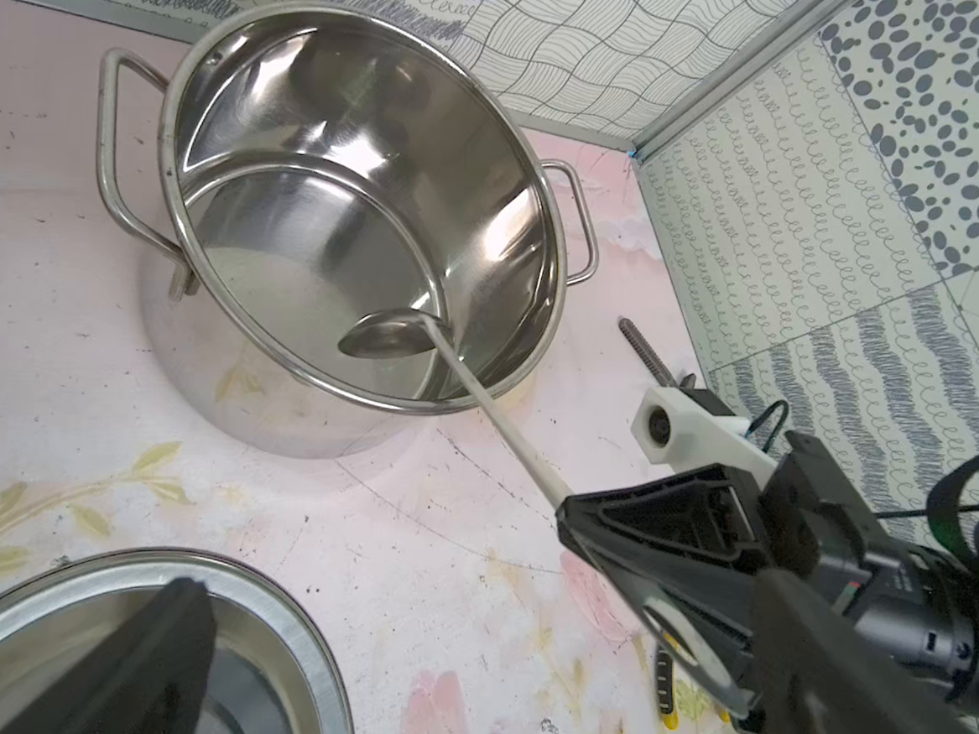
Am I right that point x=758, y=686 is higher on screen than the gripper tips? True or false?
False.
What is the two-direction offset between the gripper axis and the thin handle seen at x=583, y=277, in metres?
Right by 0.076 m and down by 0.095 m.
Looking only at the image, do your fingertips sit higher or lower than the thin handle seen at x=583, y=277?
Lower.
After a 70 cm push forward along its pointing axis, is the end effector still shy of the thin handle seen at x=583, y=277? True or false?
False.
